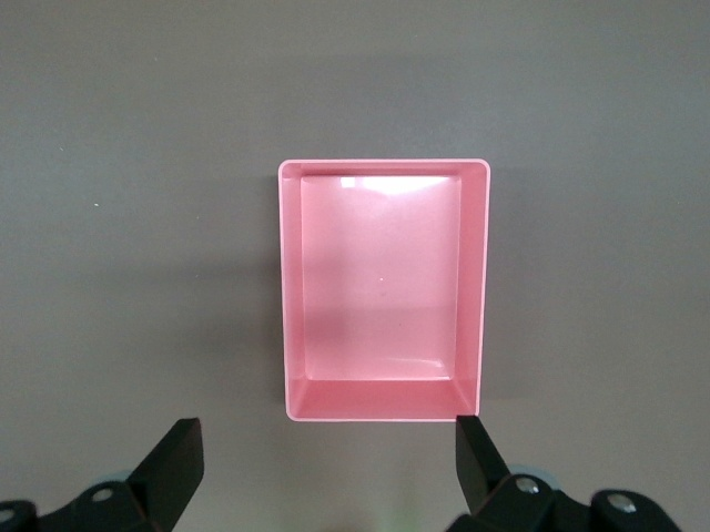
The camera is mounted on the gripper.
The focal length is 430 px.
The pink bin @ (x=383, y=237) lies to the gripper's right.
Counting only the direction the gripper points, the pink bin @ (x=383, y=237) is ahead of the jaw tips by 0.441 meters.
The up/down offset of the pink bin @ (x=383, y=237) from the tool axis, in the gripper frame, is 0.051 meters up.
